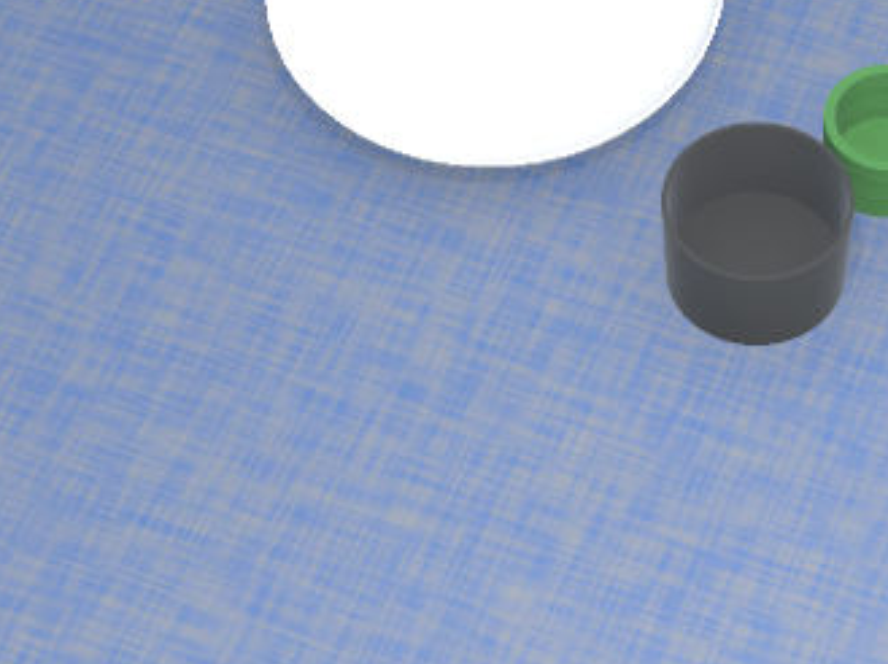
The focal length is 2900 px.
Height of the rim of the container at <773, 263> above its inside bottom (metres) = 0.04
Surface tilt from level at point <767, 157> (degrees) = 89
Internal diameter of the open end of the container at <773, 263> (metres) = 0.07
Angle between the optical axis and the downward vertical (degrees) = 33
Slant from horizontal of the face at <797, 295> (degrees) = 89
